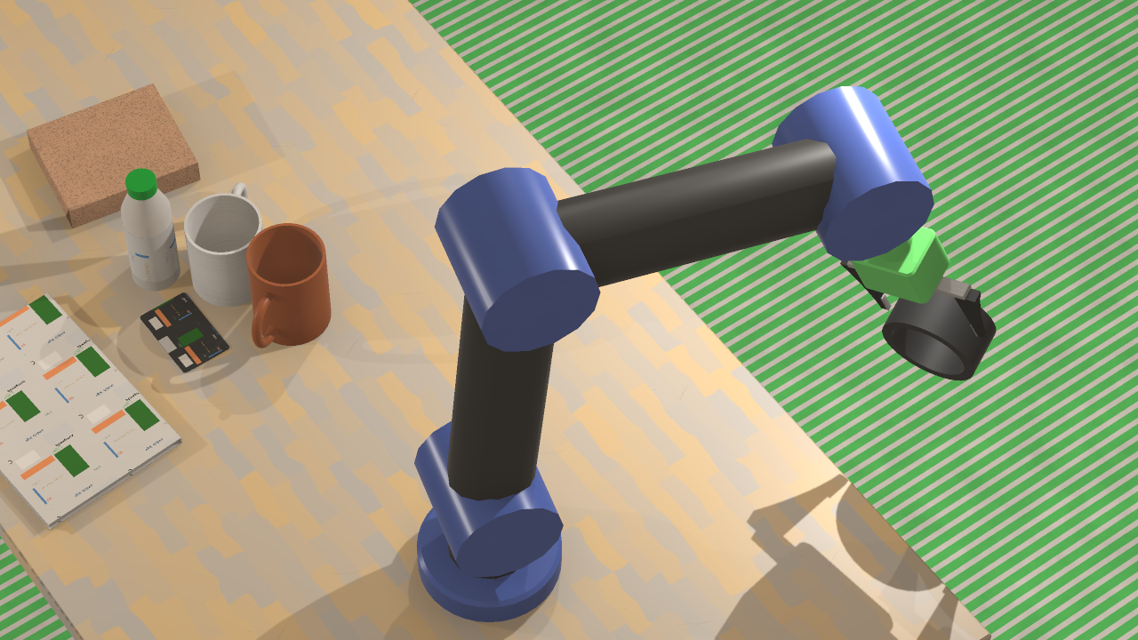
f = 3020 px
1. I'd like to know the distance between the spot at [645, 541] and the mug at [221, 245]. (in m) Reply in plain English.
Around 0.55 metres.
2. Distance of the spot at [428, 149] relative to the book at [68, 415] in m? Reply in plain English.
Approximately 0.49 metres.
3. So how far away from us is the book at [68, 415] in this picture in m? Reply in plain English.
Approximately 2.95 metres.
4. Judging from the image, how far is the spot at [624, 420] from the bottle at [149, 232] in m? Reply in plain English.
0.50 metres or so.
5. From where this photo was taken, how far away is the spot at [624, 420] in m? Reply in plain English.
The camera is 2.96 metres from the spot at [624, 420].
6. Estimate the distance that separates the spot at [694, 524] and the spot at [855, 248]. (in m) Reply in plain English.
Just about 0.40 metres.
7. How far off is the spot at [116, 106] from the spot at [30, 129] in m? Reply in plain English.
That's roughly 0.09 metres.
